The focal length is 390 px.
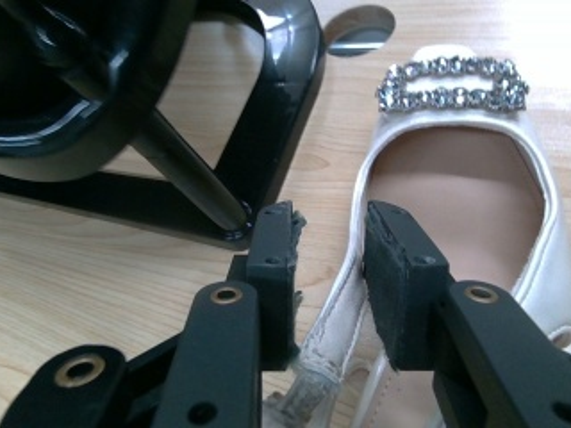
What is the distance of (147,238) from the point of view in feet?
0.756

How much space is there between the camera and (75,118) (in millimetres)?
123

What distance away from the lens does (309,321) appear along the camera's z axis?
0.173 m

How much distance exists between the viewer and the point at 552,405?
0.047 metres

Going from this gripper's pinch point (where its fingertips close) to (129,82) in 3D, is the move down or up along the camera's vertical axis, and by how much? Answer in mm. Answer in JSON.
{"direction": "up", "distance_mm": 46}

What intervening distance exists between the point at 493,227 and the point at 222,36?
24.9 centimetres

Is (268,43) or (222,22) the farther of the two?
(222,22)

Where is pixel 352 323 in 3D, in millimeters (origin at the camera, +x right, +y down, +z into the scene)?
(17, 29, 100)

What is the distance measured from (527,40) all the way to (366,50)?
89 mm

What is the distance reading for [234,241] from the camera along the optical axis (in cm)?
19.7

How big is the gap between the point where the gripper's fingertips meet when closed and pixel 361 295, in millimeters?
20

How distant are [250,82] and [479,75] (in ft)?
0.525

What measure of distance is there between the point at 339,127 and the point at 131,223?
0.135 metres

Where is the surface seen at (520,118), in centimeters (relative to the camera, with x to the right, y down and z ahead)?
(8.4, -3.4, 13.5)

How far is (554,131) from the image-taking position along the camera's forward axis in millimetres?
175

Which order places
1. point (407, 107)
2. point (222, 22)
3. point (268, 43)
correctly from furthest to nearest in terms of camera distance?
point (222, 22) > point (268, 43) > point (407, 107)

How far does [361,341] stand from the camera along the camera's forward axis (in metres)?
0.161

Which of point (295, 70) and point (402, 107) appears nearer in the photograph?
point (402, 107)

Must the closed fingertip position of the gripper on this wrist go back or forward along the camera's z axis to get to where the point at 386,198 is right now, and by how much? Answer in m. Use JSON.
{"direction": "forward", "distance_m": 0.055}

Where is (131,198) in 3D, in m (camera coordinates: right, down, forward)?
(-0.092, -0.009, 0.235)

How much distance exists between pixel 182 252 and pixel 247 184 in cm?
5.3

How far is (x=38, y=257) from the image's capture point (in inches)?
10.04

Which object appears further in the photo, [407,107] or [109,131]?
[407,107]

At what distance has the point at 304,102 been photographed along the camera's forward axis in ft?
0.746

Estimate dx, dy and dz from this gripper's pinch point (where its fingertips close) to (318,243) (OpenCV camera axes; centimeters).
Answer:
(0.4, 0.8, 7.8)

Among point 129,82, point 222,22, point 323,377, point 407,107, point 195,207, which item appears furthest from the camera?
point 222,22

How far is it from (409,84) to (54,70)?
12.4cm
